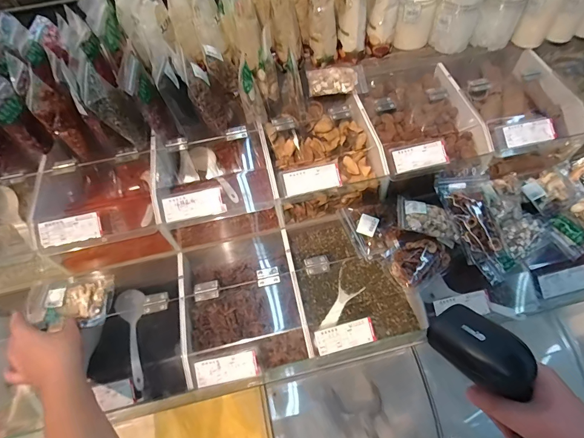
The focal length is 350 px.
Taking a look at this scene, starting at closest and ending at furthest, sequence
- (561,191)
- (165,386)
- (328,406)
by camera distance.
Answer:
1. (165,386)
2. (561,191)
3. (328,406)

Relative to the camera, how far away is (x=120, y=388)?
1.825 feet

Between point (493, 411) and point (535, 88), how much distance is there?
24.94 inches

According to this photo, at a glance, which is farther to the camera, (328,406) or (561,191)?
(328,406)

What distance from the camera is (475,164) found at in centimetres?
63.2

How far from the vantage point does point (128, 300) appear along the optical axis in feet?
2.360

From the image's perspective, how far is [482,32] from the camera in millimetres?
700

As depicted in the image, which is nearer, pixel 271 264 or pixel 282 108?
pixel 271 264

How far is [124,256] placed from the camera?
795 mm

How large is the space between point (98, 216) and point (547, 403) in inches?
25.26

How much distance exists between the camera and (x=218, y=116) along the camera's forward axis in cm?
62.7

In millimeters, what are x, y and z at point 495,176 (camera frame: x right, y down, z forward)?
(403, -83, 675)

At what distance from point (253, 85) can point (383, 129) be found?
26.1 centimetres

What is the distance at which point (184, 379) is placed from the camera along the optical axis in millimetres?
561

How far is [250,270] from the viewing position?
66.3 centimetres

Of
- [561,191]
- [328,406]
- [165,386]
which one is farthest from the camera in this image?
[328,406]

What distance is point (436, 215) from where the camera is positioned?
59.6 cm

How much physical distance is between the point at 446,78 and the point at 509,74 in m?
0.152

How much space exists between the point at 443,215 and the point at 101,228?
0.576 m

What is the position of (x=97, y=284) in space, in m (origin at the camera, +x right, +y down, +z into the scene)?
(-0.341, 0.115, 0.630)

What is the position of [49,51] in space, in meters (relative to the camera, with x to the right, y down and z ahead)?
(-0.405, -0.280, 0.605)

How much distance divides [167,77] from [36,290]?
425 millimetres
